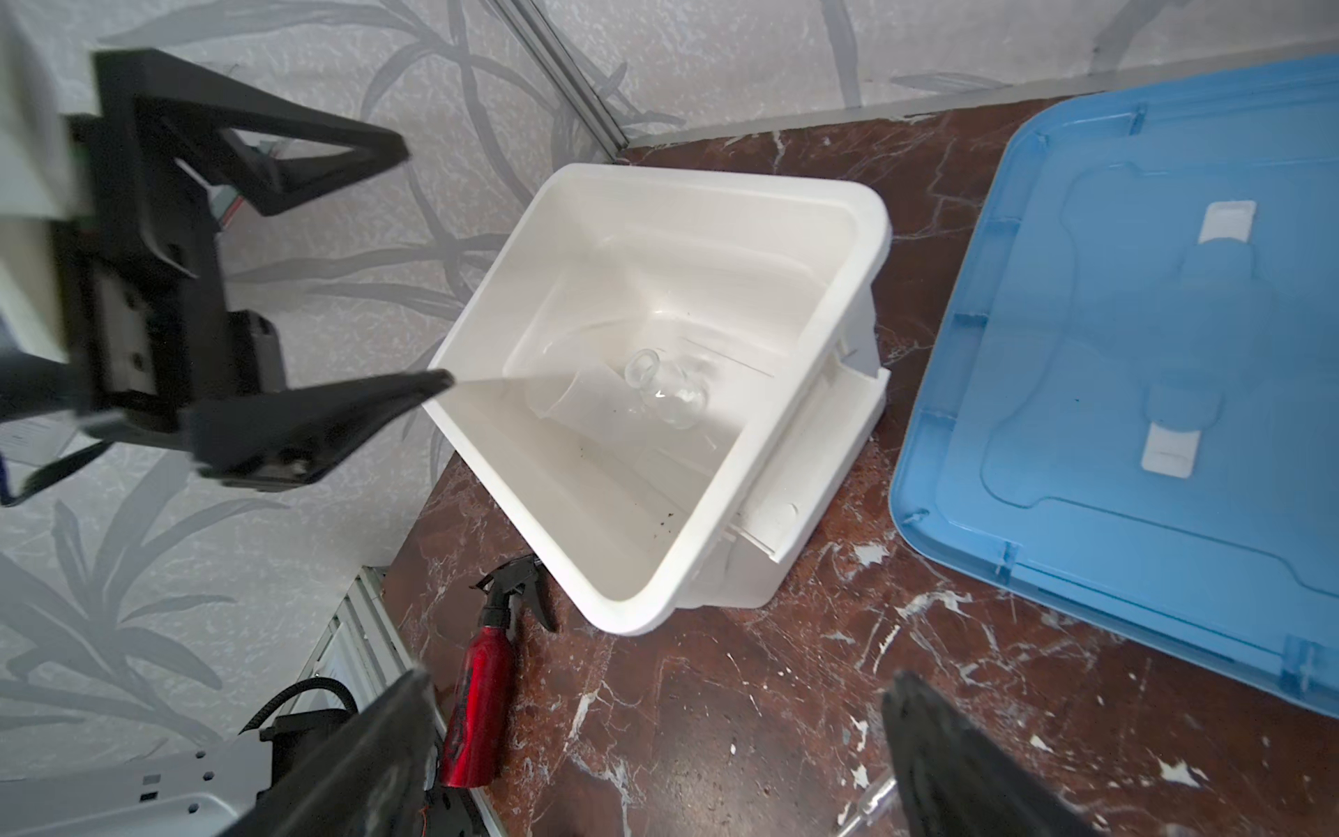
the white bin physical width	24 cm
farthest of the red spray bottle and the blue lid	The red spray bottle
